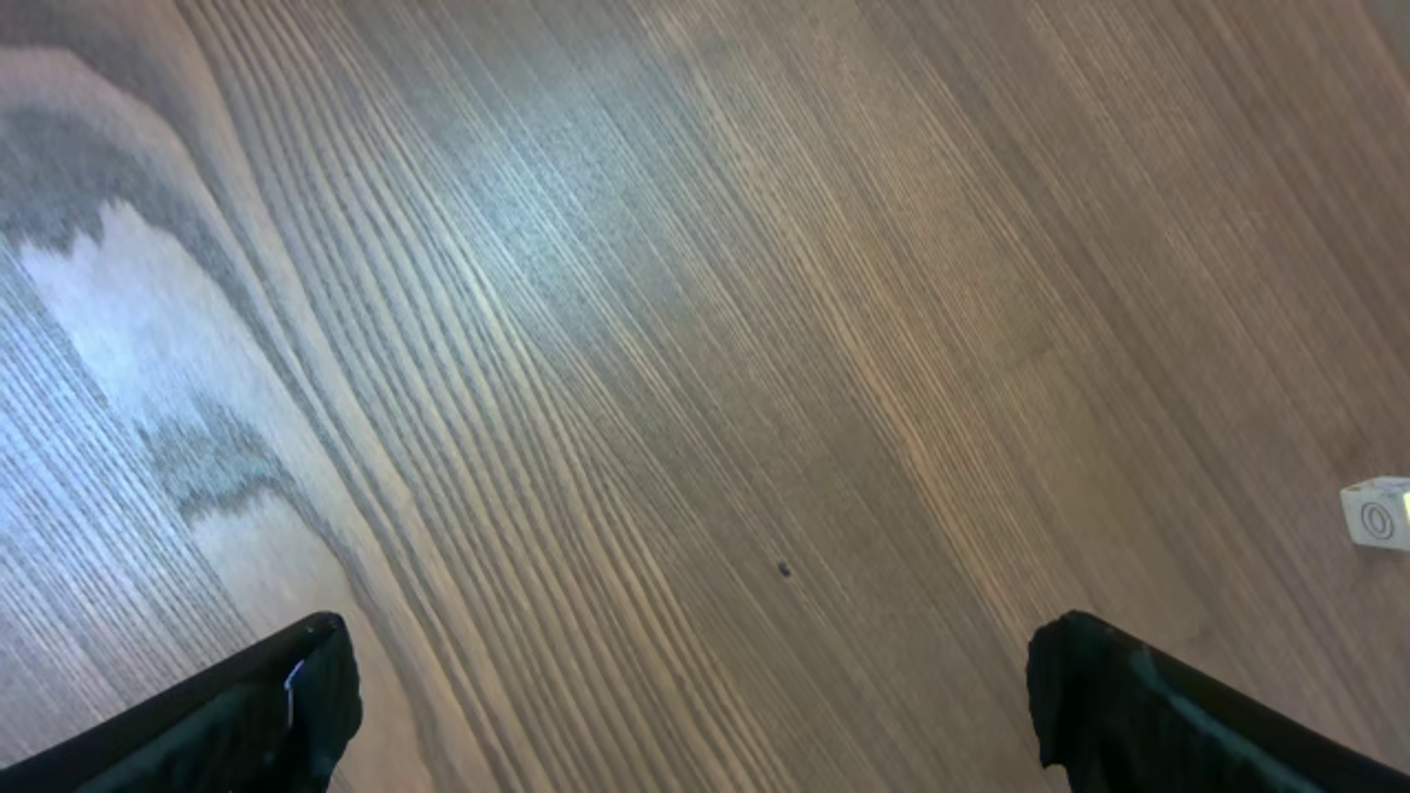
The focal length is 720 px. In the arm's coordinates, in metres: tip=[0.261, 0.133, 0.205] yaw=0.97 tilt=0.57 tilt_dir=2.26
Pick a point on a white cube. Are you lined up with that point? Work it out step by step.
White cube: pixel (1373, 498)
Spot straight below the gripper: (612, 517)
Gap right in the image ≈ 0.386 m
Gap up in the image ≈ 0.009 m
Image right, in the arm's axes = (cos(yaw), sin(yaw)) = (cos(0.97), sin(0.97)) = (0.565, 0.825)
Image up, in the arm's axes = (-sin(yaw), cos(yaw)) = (-0.825, 0.565)
Move = gap right * image right + gap up * image up = 0.386 * (0.565, 0.825) + 0.009 * (-0.825, 0.565) = (0.211, 0.324) m
New position = tip + move = (0.261, 0.133) + (0.211, 0.324) = (0.472, 0.457) m
Length of the move = sqrt(0.211^2 + 0.324^2) = 0.387 m
Lined up (within 0.02 m)? 0.387 >= 0.02, so no
